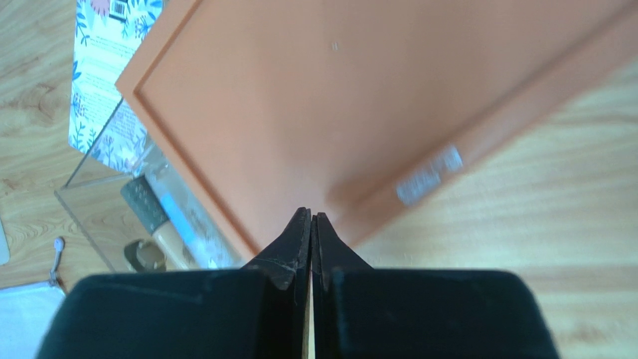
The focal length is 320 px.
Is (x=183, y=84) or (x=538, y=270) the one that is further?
(x=538, y=270)

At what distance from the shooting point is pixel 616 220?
9.55 inches

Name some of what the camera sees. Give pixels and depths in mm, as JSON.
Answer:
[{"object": "raised orange lid", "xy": [337, 97], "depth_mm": 153}]

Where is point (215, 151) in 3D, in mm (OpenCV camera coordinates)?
(-57, -15, 183)

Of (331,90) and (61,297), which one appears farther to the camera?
(61,297)

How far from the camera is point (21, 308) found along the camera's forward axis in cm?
56.5

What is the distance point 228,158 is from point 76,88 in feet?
1.072

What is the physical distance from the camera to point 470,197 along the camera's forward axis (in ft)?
0.904

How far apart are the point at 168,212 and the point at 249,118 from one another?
133mm

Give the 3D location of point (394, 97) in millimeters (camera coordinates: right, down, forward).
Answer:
(36, -36, 145)

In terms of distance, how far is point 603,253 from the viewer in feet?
0.819

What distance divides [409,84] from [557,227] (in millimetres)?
209

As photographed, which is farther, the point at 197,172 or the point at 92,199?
the point at 92,199

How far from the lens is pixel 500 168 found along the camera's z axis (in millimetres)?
263

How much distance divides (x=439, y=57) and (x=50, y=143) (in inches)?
21.04

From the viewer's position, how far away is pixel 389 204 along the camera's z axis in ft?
0.492

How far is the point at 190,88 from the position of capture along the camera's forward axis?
0.180 metres

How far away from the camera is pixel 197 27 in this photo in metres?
0.170
